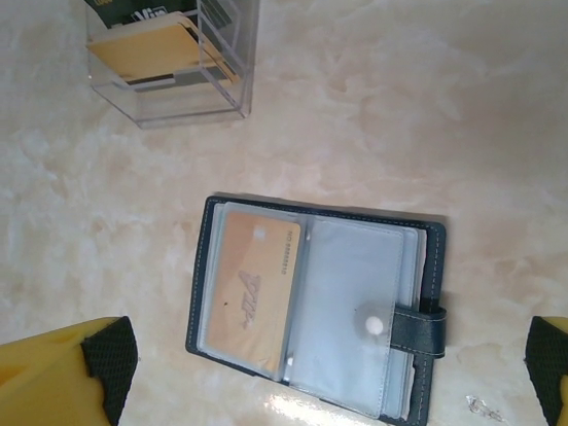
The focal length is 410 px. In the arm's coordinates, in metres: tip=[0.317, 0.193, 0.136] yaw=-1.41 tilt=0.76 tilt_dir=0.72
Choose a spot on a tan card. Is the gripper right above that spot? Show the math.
Tan card: pixel (251, 288)
Going straight down, the gripper lands at: (439, 293)
Error right in the picture ≈ -0.109 m
Error up in the picture ≈ 0.000 m
Picture right, in the arm's axes = (cos(yaw), sin(yaw)) = (cos(-1.41), sin(-1.41)) = (0.160, -0.987)
Picture up, in the arm's axes = (-sin(yaw), cos(yaw)) = (0.987, 0.160)
Move = error right · picture right + error up · picture up = -0.109 · (0.160, -0.987) + 0.000 · (0.987, 0.160) = (-0.017, 0.108) m
Target = tip + move = (0.317, 0.193) + (-0.017, 0.108) = (0.300, 0.301) m
Distance to move = √((-0.017)² + 0.108²) = 0.109 m
Lined up (within 0.02 m)? 0.109 ≥ 0.02, so no
